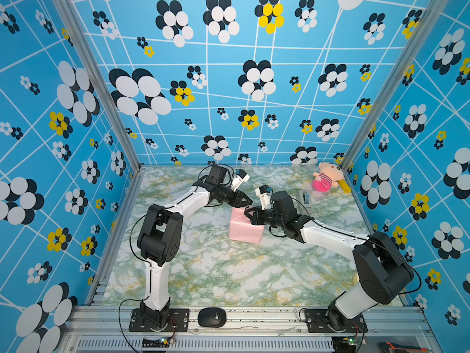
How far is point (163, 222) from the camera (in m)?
0.576
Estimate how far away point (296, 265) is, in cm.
88.0
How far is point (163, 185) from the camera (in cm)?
114.3
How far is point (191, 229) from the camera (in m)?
0.985
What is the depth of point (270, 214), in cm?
77.1
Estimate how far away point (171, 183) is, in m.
1.146
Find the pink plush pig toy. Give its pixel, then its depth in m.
(329, 175), 1.095 m
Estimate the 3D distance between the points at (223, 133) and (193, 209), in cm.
59.7
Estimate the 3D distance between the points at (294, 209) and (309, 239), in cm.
11.3
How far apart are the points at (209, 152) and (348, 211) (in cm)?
76.7
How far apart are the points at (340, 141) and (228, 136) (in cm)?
58.6
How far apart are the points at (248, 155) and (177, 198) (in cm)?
45.8
